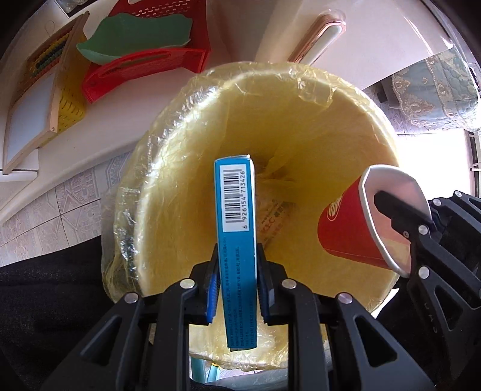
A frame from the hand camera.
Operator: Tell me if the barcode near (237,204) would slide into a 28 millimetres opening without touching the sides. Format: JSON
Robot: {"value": true}
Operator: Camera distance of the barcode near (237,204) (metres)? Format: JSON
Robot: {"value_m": 0.087}
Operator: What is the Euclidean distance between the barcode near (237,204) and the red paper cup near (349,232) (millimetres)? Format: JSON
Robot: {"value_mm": 65}
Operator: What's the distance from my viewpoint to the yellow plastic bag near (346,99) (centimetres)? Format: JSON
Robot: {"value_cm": 10.6}
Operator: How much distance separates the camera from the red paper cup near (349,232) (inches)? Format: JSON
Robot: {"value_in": 3.6}
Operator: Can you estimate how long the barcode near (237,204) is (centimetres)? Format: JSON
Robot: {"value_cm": 3.2}
